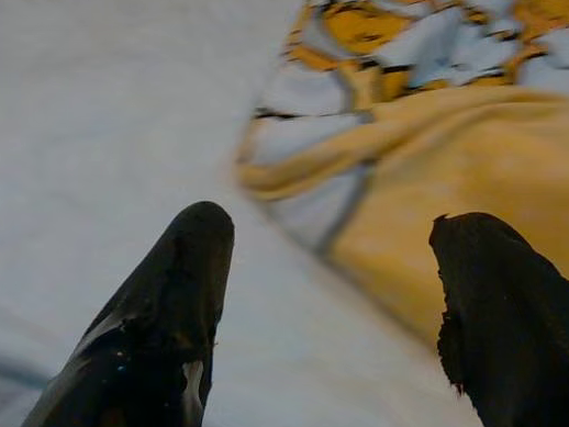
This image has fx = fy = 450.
Operator: Give me the depth of the point at (346, 249). Answer in a sentence.
Robot: The camera is 9.4 inches from the point at (346, 249).
Operator: Estimate how far the point at (417, 152) lies from the point at (346, 249) in the physical scene. Tell me briefly.
Robot: Just about 2.7 inches.
Operator: What distance is the point at (98, 235) from the camera at? Answer in a sentence.
Robot: That's 10.9 inches.
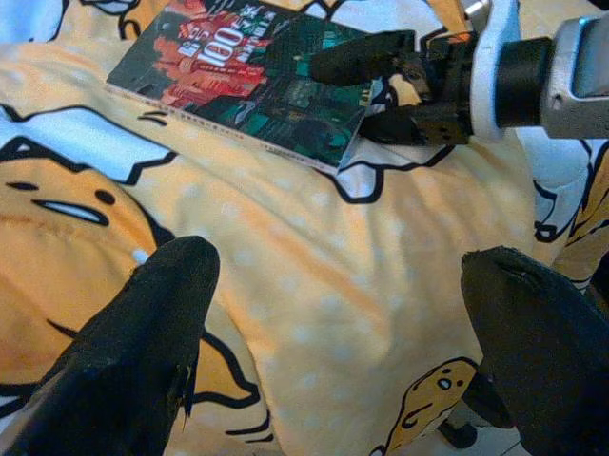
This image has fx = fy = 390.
Operator: Give me the depth of the point at (267, 161). Answer in a sentence.
Robot: The camera is 10.5 inches from the point at (267, 161).
Operator: Estimate how far the point at (267, 161) lies from the point at (94, 105) in the physical scene. Tell me briefly.
Robot: Just about 5.2 inches.
Operator: What distance is the point at (199, 281) from the camera at? Answer in a sentence.
Robot: That's 3.4 inches.
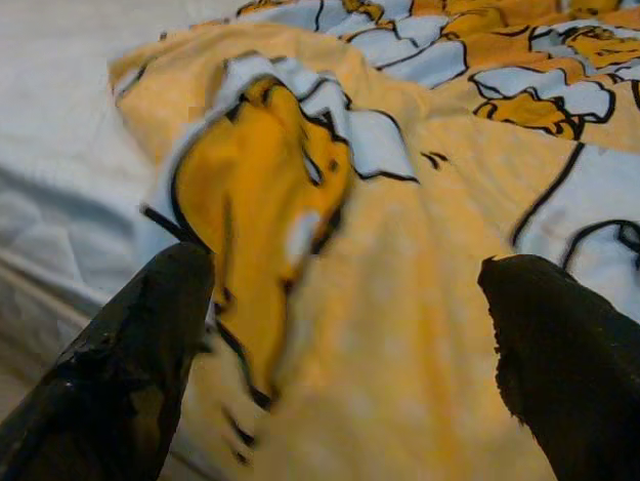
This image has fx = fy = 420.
Operator: Give me the depth of the point at (632, 344). Answer in a sentence.
Robot: The camera is 2.5 inches from the point at (632, 344).
Operator: Estimate how far the point at (199, 33) lies from the point at (632, 344) in the physical scene. Tell me briefly.
Robot: Just about 17.0 inches.
Operator: What distance is the point at (635, 37) from the camera at? Answer in a sentence.
Robot: That's 21.3 inches.
